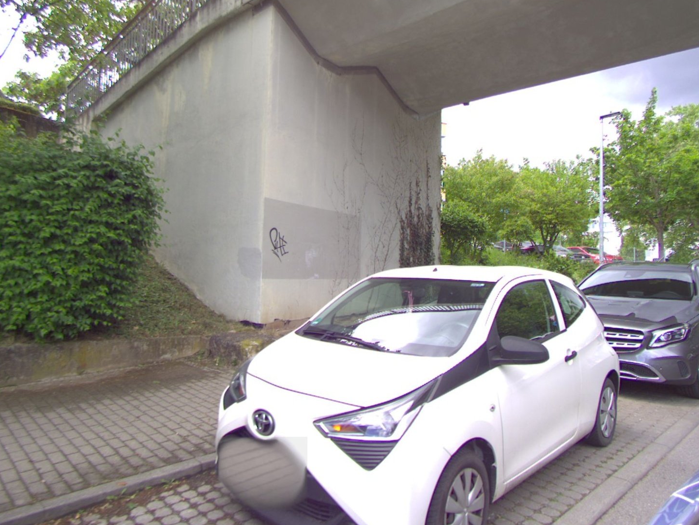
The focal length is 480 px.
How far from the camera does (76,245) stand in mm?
5187

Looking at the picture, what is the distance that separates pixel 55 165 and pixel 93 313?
5.85ft

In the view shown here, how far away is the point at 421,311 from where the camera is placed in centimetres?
466

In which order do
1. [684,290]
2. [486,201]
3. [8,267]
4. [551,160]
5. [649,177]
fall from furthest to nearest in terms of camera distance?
1. [649,177]
2. [551,160]
3. [486,201]
4. [684,290]
5. [8,267]

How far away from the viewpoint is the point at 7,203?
197 inches

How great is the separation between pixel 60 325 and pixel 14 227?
120 cm

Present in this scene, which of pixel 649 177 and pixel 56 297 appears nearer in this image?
pixel 56 297

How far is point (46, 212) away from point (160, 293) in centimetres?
270

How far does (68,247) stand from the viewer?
5.16 metres

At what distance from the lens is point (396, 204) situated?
33.0 ft

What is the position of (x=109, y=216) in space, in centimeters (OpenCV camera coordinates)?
(-279, -51, 532)

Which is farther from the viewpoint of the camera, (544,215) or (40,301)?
(544,215)

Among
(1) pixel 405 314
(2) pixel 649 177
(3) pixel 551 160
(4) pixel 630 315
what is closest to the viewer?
(1) pixel 405 314

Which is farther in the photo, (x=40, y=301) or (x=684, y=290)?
(x=684, y=290)

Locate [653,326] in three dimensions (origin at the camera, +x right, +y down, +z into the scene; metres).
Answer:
(3.28, 0.67, 5.59)

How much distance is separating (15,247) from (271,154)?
3.63 meters

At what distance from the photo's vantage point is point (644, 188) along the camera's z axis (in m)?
25.6

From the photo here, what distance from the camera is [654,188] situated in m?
28.1

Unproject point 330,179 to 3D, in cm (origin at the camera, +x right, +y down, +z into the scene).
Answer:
(-34, -140, 833)

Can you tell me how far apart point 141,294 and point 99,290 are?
84 centimetres

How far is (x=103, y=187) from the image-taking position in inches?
214

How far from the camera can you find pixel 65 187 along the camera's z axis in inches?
203

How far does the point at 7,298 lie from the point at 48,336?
62 cm
